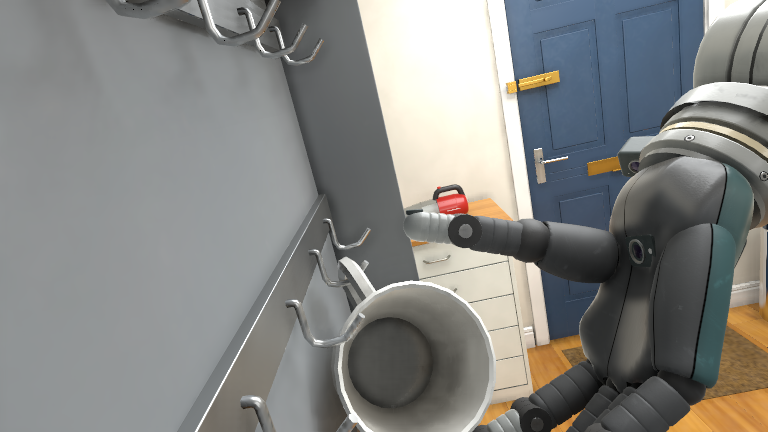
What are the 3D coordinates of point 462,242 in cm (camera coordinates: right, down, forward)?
(3.8, 1.3, 20.9)

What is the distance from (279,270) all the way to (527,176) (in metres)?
2.048

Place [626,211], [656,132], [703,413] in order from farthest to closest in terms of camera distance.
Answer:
[656,132], [703,413], [626,211]

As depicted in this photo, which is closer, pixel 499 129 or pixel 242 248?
pixel 242 248

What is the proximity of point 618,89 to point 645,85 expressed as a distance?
0.123 m

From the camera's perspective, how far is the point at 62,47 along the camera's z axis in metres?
0.080

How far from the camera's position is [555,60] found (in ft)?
6.314

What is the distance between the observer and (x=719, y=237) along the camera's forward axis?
0.164 m

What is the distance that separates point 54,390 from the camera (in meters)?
0.063

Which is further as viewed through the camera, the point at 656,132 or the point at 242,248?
the point at 656,132

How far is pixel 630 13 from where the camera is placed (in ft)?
6.163

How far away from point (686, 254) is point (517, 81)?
195.0cm

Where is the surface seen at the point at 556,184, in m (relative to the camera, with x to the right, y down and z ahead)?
(0.837, -0.153, 2.082)

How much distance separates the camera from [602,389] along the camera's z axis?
0.198m

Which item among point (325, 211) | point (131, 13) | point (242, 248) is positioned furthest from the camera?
point (325, 211)

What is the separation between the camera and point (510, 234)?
0.210 meters

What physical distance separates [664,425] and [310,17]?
0.867 feet

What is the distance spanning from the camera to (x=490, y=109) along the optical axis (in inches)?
77.91

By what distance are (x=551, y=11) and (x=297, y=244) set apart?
205.2 centimetres

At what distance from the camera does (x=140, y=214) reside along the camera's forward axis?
0.092 meters

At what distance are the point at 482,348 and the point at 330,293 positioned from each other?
10.3 centimetres

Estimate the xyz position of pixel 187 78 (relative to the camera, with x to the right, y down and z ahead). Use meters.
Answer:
(-0.059, -0.041, 0.129)

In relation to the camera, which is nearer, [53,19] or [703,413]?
[53,19]
